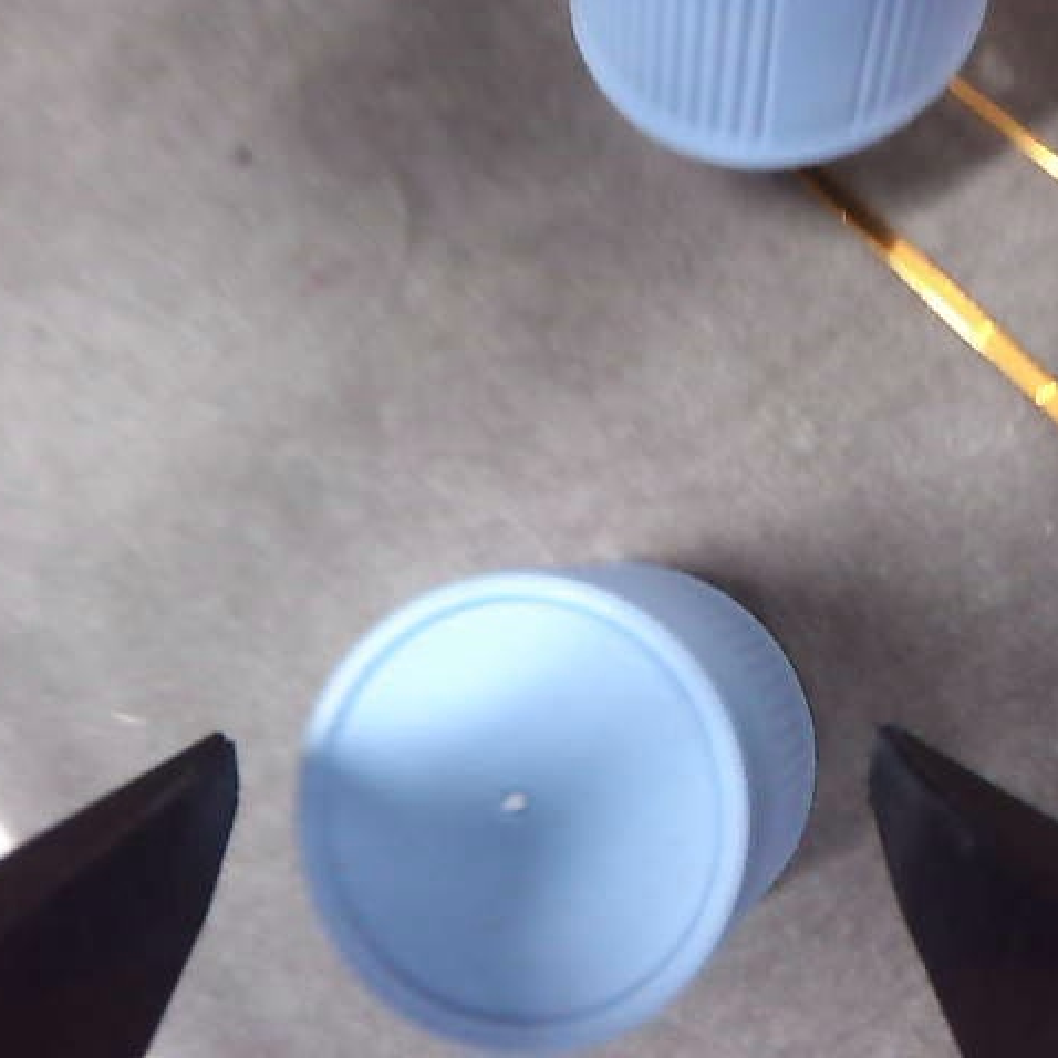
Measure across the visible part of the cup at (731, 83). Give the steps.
Actual span ≈ 6.5 cm
Edge pixels: (598, 83), (948, 83)
Span in the image = 948 − 598 = 350 px
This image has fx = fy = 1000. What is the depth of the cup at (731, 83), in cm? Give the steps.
Depth = focal length × actual span / span in the image = 1000 × 6.5 / 350 = 18.6 cm
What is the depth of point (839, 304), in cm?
23.1
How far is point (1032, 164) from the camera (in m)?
0.23
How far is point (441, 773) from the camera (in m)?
0.12
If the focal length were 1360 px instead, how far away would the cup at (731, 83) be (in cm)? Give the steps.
Depth = focal length × actual span / span in the image = 1360 × 6.5 / 350 = 25.3 cm
